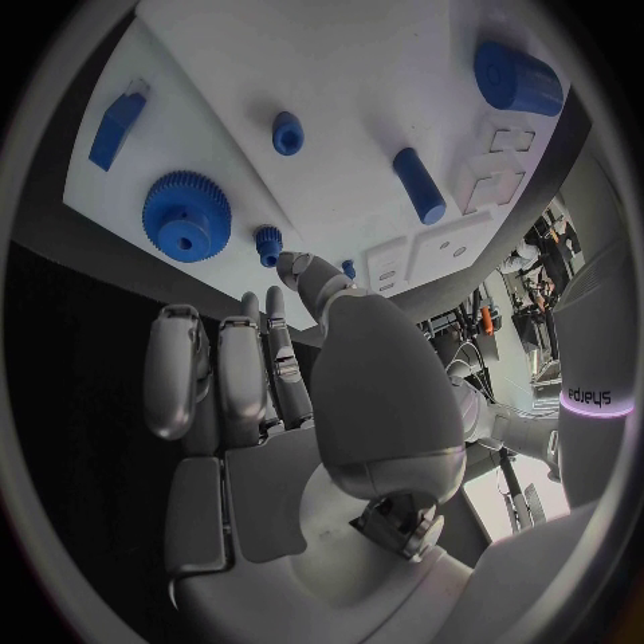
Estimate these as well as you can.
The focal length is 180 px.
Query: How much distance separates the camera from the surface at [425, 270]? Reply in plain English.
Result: Roughly 9.6 inches from the viewpoint.
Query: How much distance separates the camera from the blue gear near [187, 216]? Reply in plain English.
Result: Roughly 3.2 inches from the viewpoint.
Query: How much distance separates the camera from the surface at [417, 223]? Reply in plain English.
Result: Roughly 6.1 inches from the viewpoint.
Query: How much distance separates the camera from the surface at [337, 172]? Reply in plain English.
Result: Roughly 3.5 inches from the viewpoint.
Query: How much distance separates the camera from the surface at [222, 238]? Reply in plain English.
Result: Roughly 4.4 inches from the viewpoint.
